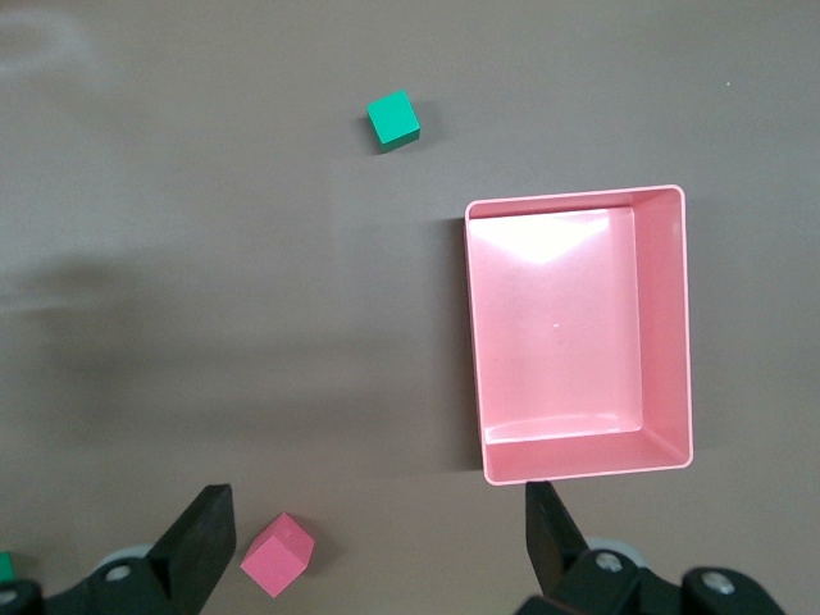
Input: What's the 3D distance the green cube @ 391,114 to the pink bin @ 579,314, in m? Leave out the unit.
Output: 0.344
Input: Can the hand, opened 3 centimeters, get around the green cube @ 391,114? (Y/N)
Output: N
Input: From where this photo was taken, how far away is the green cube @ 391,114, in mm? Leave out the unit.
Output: 574
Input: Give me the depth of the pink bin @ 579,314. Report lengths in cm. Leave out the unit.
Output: 64.6
